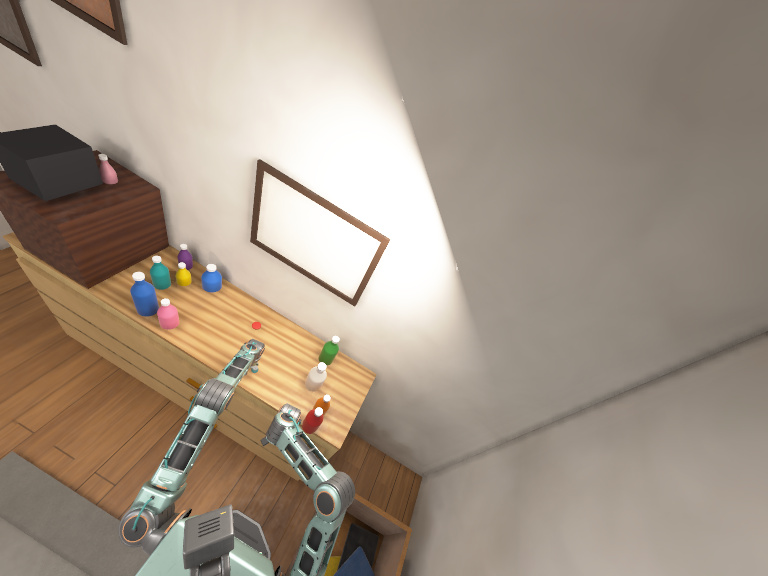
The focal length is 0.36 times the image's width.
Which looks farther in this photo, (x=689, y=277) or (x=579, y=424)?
(x=579, y=424)

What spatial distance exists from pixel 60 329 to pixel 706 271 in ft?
11.167

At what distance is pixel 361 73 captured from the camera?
874mm

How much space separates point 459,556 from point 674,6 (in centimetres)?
211.4

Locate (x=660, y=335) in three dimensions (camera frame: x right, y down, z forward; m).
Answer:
(0.920, 0.158, 0.992)

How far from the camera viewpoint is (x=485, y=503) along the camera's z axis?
1.534m

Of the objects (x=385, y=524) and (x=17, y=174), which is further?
(x=385, y=524)

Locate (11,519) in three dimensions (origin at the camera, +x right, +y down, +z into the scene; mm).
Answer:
(-1842, 1145, 1474)

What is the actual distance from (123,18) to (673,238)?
1.916m

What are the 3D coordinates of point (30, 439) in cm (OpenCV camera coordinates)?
(-199.9, 85.7, 168.6)

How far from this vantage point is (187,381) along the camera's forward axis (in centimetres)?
155.2

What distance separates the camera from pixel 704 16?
59.0 centimetres

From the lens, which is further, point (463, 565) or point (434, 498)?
point (434, 498)

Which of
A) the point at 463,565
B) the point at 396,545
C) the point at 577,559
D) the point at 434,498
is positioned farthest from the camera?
the point at 434,498

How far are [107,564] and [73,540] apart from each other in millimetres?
212

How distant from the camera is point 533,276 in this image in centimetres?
103.8

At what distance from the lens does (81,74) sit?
127.4cm

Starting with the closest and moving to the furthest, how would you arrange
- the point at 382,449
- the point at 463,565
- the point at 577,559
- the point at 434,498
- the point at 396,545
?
the point at 577,559 < the point at 463,565 < the point at 396,545 < the point at 434,498 < the point at 382,449

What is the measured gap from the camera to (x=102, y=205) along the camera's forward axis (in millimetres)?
1317

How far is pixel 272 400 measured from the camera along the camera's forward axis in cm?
144.8

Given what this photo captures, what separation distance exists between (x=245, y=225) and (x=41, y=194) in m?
0.742

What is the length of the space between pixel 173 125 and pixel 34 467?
6.451ft

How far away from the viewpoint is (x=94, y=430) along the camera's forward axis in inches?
71.25
